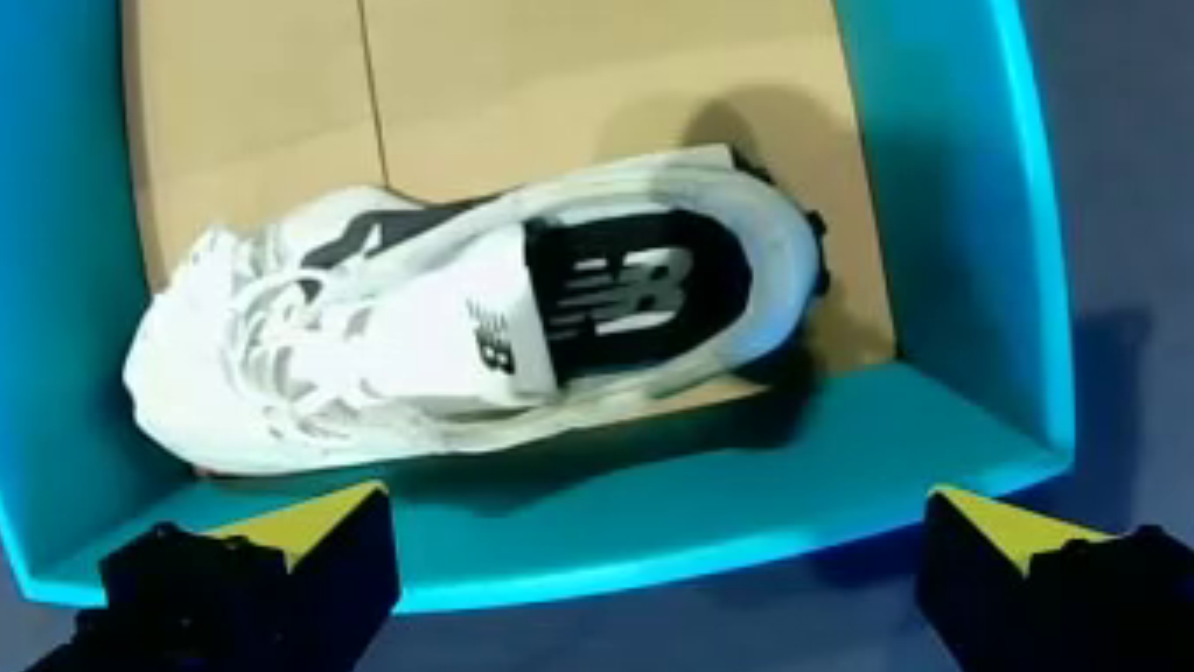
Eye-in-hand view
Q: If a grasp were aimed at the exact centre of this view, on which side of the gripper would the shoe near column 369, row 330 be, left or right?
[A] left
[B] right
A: [A] left
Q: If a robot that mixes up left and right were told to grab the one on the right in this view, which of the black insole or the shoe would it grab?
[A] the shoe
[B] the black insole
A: [A] the shoe
